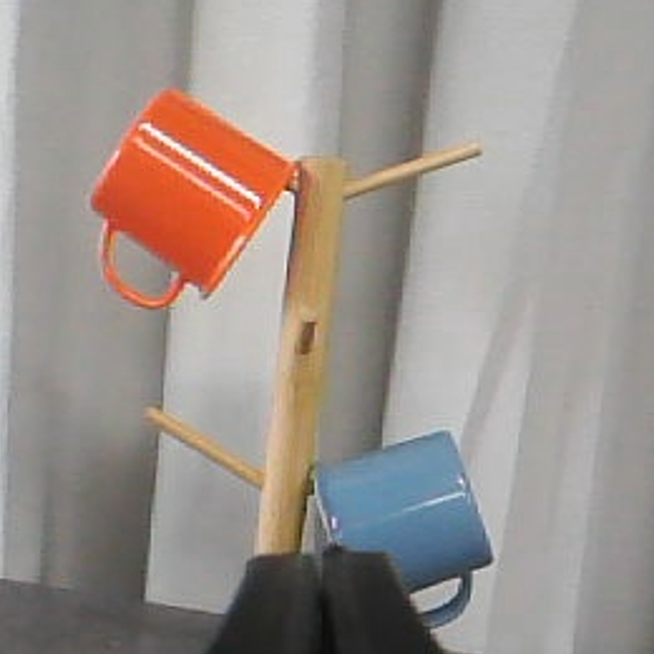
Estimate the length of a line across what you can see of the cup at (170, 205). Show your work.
Real span ≈ 6.7 cm
Opposite edges: (108, 166), (239, 249)
Span in pixels = sqrt((239 - 108)^2 + (249 - 166)^2) = 155 px
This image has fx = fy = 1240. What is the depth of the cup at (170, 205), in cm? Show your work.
Depth = focal length * real span / span in pixels = 1240 * 6.7 / 155 = 53.6 cm
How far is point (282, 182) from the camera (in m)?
0.538
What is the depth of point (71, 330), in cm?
74.9
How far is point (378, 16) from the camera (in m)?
0.683
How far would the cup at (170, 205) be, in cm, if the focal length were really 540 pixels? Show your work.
Depth = focal length * real span / span in pixels = 540 * 6.7 / 155 = 23.3 cm
